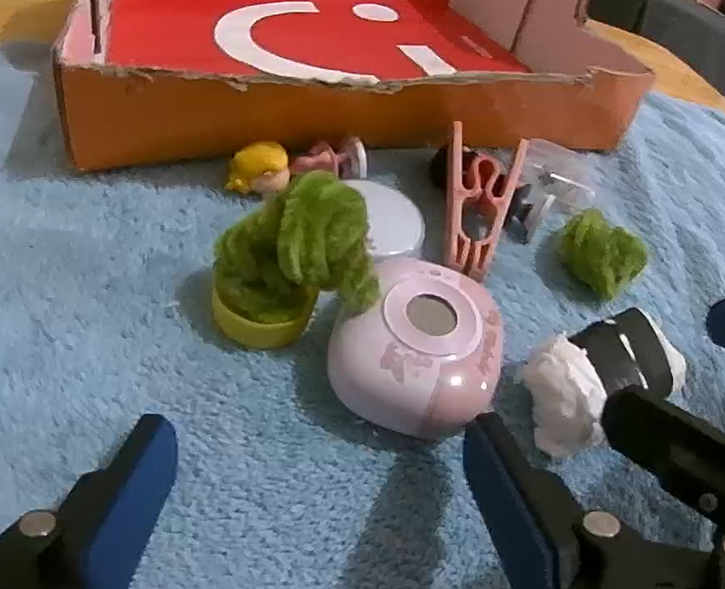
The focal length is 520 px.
What's the distance to the spot at x=50, y=347 from the camera position? I need it in mm. Number only.
122
Can you tell me which is farther away, the spot at x=70, y=75 or the green fuzzy ball near x=602, y=253?
green fuzzy ball near x=602, y=253
Give the depth of the open orange cardboard box near x=346, y=115 relative to the camera. I need it in mm. Number only.
178
